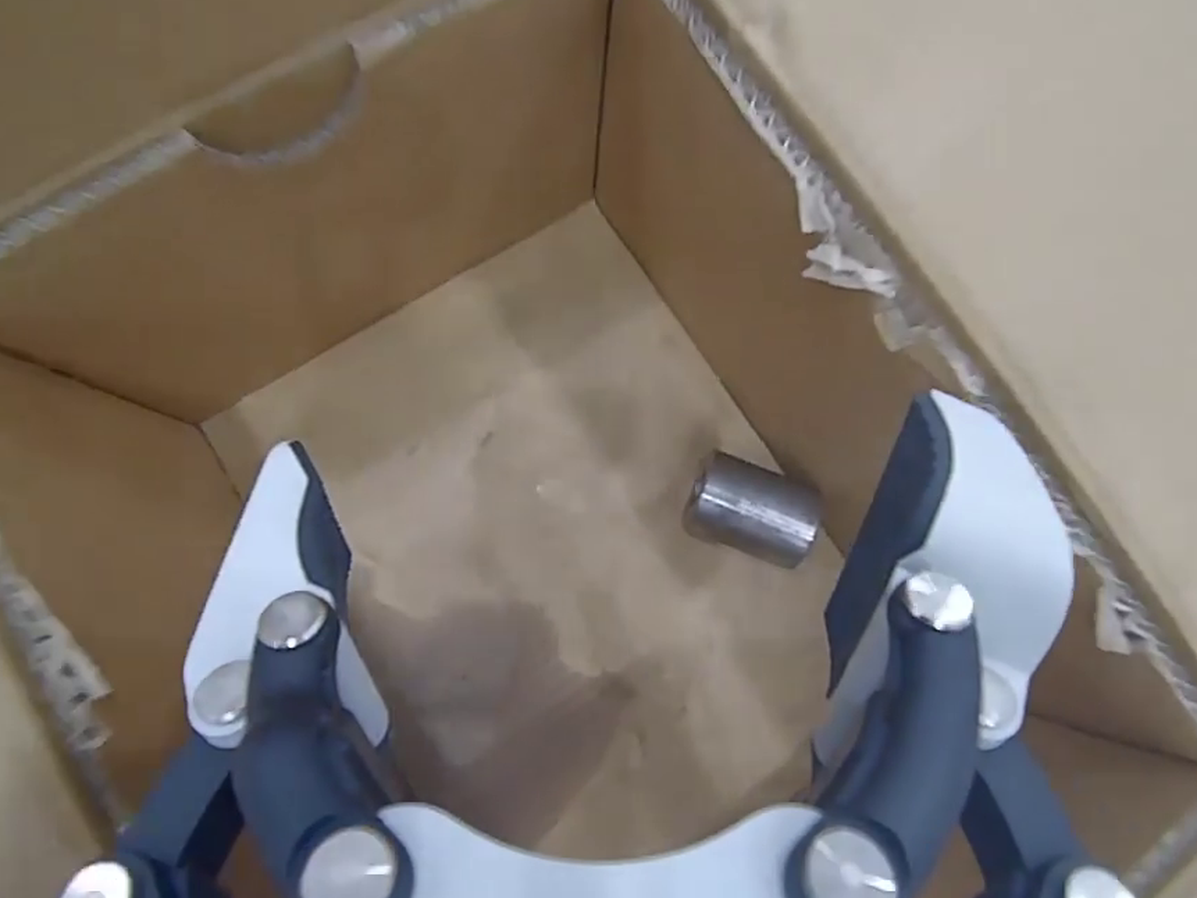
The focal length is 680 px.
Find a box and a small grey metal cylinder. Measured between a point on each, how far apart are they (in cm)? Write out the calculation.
Box: pixel (387, 242), depth ≈ 27.5 cm
Small grey metal cylinder: pixel (752, 509), depth ≈ 28.5 cm
Difference across the image ≈ 18.7 cm
Depth difference = 28.5 - 27.5 = 1.0 cm
Straight-line distance = sqrt(difference across the image^2 + depth difference^2) = sqrt(18.7^2 + 1.0^2) = 18.7 cm
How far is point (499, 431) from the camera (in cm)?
32.2
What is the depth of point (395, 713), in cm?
29.6
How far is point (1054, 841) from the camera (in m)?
0.078
